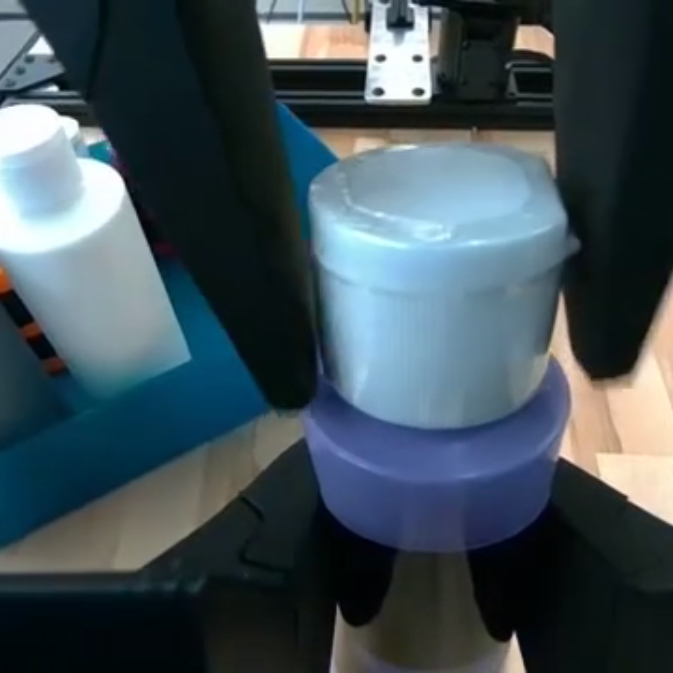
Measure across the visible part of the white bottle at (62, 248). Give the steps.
True span ~ 4.6 cm
Edge pixels: (8, 273), (136, 216)
Span in pixels = sqrt((136 - 8)**2 + (273 - 216)**2) = 140 px
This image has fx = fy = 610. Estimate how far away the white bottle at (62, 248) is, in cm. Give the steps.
Distance from the camera = focal length * true span / span in pixels = 610 * 4.6 / 140 = 20.0 cm
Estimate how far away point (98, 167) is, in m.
0.210
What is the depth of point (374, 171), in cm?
6.1
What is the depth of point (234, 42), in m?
0.061
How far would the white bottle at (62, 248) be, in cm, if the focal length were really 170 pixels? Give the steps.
Distance from the camera = focal length * true span / span in pixels = 170 * 4.6 / 140 = 5.6 cm
